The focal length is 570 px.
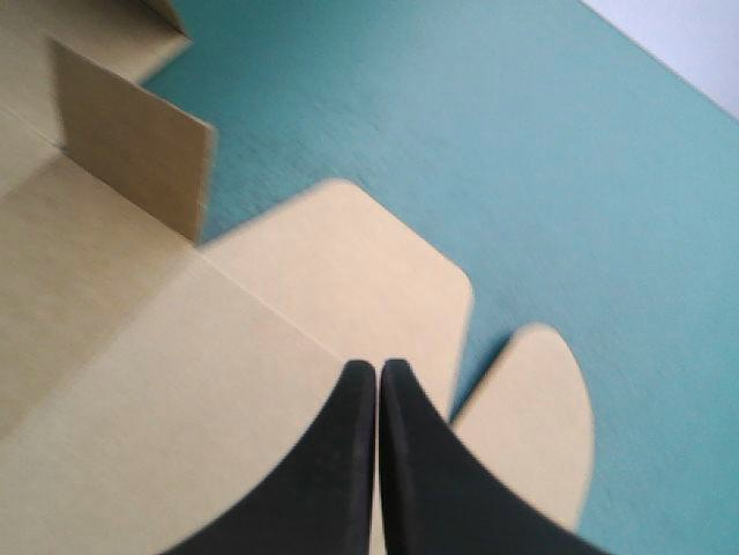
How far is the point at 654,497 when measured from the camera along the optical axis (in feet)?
1.222

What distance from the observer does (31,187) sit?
1.003ft

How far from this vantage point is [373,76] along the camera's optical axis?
0.402 metres

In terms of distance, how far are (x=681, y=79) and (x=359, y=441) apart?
52.9 centimetres

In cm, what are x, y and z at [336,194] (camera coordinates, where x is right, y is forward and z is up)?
(-2.0, 36.4, 3.6)

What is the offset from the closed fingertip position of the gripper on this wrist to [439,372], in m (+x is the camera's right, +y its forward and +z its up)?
(0.042, 0.229, -0.043)

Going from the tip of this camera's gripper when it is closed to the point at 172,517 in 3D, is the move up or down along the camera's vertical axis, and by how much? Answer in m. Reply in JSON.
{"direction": "down", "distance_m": 0.098}

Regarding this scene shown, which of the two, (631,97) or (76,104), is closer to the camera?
(76,104)

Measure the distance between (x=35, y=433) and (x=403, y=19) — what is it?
35.1cm

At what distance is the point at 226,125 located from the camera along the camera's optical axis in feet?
1.165

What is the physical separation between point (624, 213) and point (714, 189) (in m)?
0.101

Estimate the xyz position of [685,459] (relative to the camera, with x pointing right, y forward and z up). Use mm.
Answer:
(213, 388, -141)

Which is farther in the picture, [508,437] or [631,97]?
[631,97]

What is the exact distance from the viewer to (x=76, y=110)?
0.286m

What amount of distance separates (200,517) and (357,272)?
157mm

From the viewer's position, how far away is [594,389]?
0.382m

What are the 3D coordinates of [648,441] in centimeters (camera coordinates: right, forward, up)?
(18.6, 38.3, -12.7)

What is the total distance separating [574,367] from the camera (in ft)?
1.254

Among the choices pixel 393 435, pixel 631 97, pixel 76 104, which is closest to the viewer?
pixel 393 435

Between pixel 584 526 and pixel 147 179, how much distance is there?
0.325 metres

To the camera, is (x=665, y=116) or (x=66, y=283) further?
(x=665, y=116)

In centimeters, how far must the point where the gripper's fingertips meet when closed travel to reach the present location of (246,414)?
20.3

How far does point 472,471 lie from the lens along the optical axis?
0.078 m

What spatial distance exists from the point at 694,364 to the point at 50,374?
1.352 ft

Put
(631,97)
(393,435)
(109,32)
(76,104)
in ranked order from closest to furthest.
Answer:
(393,435) < (76,104) < (109,32) < (631,97)

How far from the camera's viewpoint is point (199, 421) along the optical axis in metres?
0.298

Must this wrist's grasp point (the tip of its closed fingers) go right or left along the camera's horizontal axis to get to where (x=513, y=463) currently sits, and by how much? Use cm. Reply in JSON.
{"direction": "right", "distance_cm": 8.7}
